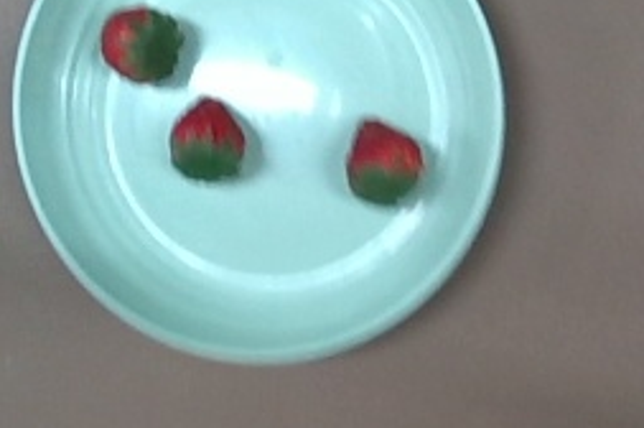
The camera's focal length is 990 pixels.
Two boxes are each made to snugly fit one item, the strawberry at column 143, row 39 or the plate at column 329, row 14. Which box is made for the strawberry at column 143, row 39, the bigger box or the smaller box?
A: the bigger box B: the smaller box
B: the smaller box
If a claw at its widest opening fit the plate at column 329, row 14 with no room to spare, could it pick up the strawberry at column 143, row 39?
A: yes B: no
A: yes
